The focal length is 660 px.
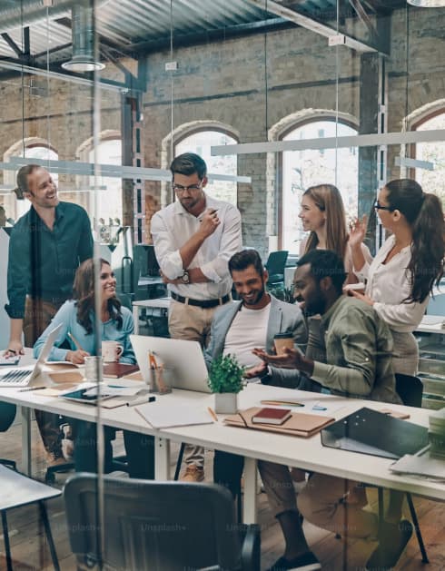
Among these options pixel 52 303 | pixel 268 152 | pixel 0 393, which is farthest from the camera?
pixel 268 152

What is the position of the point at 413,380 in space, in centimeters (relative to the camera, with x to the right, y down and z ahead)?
(70, 35, 242)

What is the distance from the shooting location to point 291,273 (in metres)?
2.59

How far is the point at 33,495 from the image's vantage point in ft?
5.21

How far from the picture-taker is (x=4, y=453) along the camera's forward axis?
5.68ft

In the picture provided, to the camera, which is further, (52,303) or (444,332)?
(444,332)

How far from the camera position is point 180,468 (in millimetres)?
2258

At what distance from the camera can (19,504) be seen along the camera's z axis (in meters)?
1.62

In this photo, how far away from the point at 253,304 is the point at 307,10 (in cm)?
115

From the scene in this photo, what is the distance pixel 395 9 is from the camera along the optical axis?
2.32m

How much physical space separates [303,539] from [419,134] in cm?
146

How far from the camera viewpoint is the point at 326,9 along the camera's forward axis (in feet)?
8.07

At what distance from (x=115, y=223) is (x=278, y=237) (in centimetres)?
64

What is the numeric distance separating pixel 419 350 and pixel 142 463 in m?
1.08

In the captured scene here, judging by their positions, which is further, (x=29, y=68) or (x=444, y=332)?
(x=444, y=332)

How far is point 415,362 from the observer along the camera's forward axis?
2.44 m

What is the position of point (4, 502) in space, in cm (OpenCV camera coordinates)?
(-55, 55, 168)

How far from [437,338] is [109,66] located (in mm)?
1481

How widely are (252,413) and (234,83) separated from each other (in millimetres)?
1316

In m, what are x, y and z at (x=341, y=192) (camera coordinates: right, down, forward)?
(0.44, -0.35, 2.48)

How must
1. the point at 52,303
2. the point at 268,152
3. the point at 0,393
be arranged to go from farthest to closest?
the point at 268,152 > the point at 0,393 > the point at 52,303

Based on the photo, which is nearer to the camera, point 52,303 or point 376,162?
point 52,303

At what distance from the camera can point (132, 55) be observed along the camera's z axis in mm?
2305
